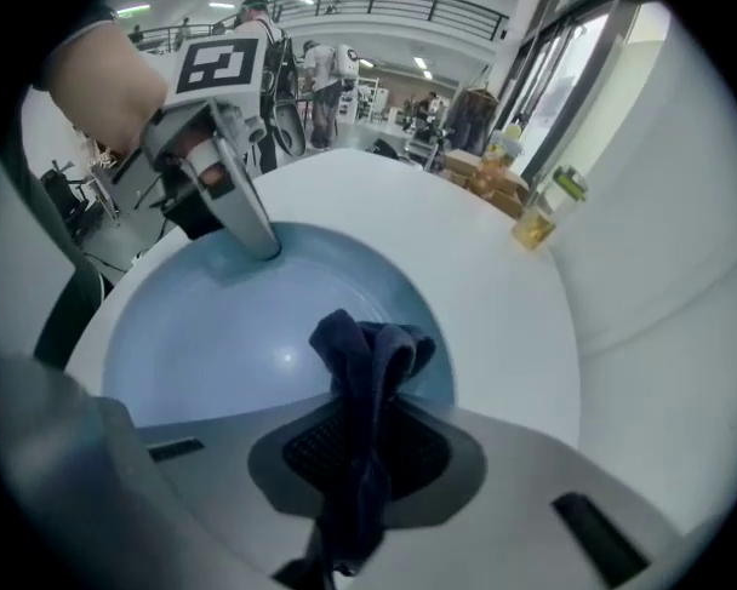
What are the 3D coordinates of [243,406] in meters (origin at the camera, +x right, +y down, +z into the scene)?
(-0.092, 0.080, 0.105)

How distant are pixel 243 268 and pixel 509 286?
332 mm

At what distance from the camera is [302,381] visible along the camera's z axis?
12.3 cm

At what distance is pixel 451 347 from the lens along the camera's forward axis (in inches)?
6.43

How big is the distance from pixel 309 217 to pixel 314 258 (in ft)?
0.340

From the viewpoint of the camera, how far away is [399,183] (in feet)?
1.108

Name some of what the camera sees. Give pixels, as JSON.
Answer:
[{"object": "cloth", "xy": [365, 353]}]

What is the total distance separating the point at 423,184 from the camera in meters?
0.356

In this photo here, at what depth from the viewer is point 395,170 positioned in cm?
37.5

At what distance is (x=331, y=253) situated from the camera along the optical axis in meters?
0.168

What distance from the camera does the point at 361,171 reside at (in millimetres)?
342

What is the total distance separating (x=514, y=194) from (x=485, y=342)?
563 millimetres

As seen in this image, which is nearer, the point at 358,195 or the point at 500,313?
the point at 500,313

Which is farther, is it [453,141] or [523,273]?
[453,141]

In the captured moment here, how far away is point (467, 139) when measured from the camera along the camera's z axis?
1.802 metres

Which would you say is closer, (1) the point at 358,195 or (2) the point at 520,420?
(2) the point at 520,420

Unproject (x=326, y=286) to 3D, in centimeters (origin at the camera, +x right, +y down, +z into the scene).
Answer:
(-3.8, -0.8, 16.3)

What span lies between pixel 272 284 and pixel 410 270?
14.8 cm
